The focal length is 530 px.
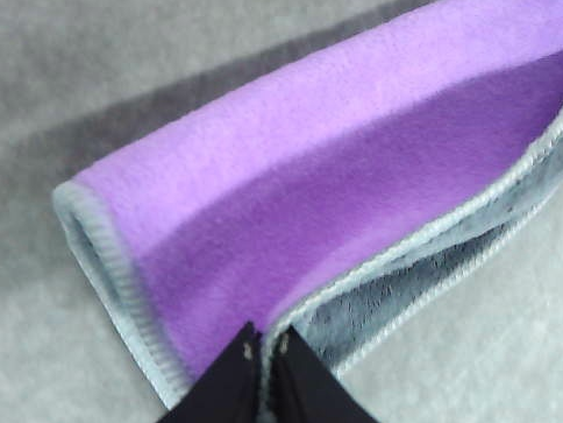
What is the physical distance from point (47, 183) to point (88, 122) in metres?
0.020

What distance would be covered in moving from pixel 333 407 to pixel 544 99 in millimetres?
156

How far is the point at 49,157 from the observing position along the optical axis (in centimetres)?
13.8

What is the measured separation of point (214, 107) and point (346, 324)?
89 mm

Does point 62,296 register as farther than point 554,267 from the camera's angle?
No

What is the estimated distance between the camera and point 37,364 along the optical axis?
146 mm

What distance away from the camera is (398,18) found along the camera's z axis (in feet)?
0.626

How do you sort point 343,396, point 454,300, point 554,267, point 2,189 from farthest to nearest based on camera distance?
point 554,267, point 454,300, point 2,189, point 343,396

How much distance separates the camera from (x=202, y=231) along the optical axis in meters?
0.146

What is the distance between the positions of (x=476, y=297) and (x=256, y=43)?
0.558 ft

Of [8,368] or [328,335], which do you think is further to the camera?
[328,335]

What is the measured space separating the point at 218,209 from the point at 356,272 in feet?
0.145

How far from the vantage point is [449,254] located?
0.209 metres

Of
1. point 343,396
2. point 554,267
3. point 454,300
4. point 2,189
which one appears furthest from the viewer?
point 554,267

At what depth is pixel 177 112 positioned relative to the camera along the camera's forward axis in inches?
6.16

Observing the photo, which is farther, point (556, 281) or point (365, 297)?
point (556, 281)

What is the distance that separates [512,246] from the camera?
273 millimetres

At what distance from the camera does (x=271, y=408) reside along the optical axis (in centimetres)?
10.9

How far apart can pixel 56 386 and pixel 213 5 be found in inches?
4.72

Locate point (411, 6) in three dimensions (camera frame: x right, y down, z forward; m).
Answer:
(0.049, -0.078, 0.203)

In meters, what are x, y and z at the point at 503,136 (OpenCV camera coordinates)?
(0.075, -0.025, 0.183)

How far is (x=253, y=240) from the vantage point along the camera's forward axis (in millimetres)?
153

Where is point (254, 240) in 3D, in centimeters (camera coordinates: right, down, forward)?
(-0.8, 0.8, 15.3)
